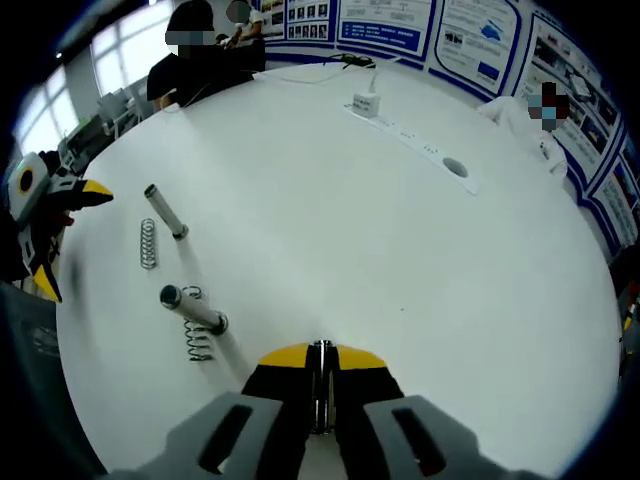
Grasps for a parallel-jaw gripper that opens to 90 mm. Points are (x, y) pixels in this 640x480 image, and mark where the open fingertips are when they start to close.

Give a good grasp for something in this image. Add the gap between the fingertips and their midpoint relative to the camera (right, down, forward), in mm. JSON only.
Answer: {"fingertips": [[186, 339], [210, 287]], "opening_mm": 35, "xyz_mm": [-71, 38, 100]}

